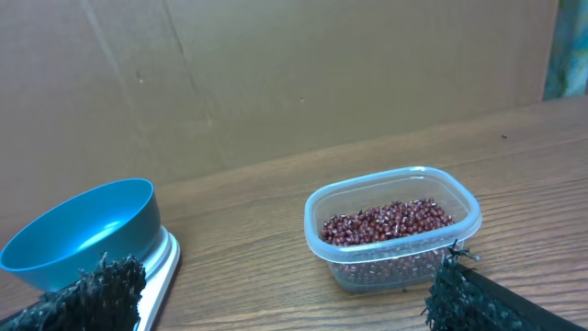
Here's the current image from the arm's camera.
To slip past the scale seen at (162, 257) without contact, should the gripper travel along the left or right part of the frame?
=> right
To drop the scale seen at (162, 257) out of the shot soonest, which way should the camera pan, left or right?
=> right
